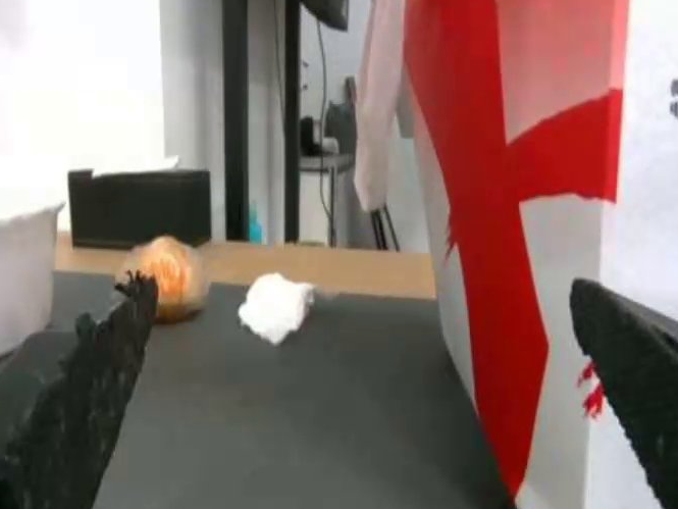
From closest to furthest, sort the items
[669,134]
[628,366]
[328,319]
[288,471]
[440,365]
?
[628,366], [669,134], [288,471], [440,365], [328,319]

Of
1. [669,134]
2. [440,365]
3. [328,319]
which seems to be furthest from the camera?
[328,319]

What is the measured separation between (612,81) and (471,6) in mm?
68

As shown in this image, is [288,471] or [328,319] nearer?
[288,471]

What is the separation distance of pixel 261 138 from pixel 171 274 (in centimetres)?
92.1

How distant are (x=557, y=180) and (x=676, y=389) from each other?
0.119 metres

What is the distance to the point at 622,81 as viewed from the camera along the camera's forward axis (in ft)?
0.604

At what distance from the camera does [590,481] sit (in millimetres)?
196

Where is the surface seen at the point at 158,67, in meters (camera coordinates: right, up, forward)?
(-0.319, 0.246, 0.878)

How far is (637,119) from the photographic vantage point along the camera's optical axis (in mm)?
185

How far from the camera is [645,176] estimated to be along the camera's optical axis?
0.610 ft

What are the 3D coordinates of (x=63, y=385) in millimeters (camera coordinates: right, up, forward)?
(-47, -17, 82)

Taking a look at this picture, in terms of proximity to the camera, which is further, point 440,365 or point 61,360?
point 440,365

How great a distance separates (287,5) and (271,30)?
92 mm

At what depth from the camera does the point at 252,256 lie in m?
0.786

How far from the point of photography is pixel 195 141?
102.1 cm

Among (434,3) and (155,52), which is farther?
(155,52)

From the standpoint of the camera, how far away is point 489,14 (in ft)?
0.712

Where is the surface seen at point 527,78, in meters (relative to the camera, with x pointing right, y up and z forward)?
(0.075, 0.053, 0.203)

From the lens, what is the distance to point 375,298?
0.592 metres

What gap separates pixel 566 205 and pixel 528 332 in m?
0.044

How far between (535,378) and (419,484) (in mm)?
95

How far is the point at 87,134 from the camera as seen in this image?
2.983ft
